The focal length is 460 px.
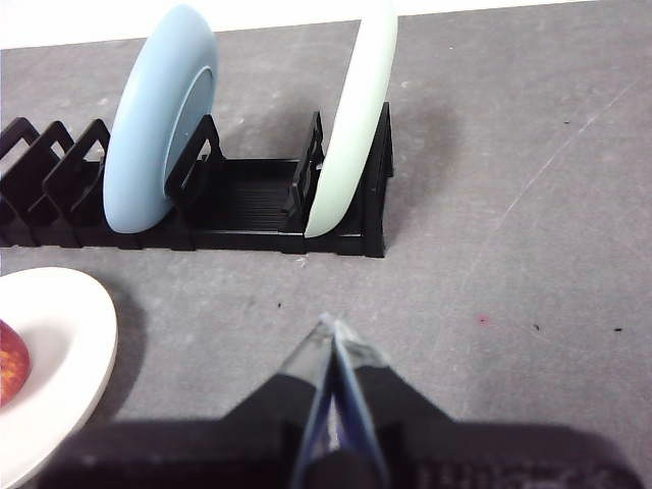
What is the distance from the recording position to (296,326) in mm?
362

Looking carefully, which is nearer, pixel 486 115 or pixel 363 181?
pixel 363 181

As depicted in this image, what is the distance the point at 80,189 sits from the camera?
48.5cm

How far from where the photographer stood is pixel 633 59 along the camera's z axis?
53.3 cm

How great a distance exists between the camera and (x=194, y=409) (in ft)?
1.079

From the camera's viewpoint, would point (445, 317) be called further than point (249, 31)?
No

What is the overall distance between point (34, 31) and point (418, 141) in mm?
750

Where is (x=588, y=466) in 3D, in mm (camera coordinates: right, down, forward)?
(29, 26, 53)

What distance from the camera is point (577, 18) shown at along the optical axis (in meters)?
0.614

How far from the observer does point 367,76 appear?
0.896 ft

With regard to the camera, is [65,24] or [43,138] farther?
[65,24]

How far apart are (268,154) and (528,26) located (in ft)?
1.303

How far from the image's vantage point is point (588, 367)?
1.011 ft

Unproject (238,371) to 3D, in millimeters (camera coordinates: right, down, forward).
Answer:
(-71, 96, 343)

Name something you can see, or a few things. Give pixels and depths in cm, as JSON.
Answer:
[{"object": "rack", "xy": [246, 204], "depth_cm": 45.9}, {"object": "green plate", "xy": [351, 113], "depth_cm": 27.5}, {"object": "blue plate", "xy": [158, 122], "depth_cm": 32.2}]

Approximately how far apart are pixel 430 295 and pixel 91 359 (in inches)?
10.47

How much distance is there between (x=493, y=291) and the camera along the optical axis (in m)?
0.357

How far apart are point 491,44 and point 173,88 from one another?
17.64 inches
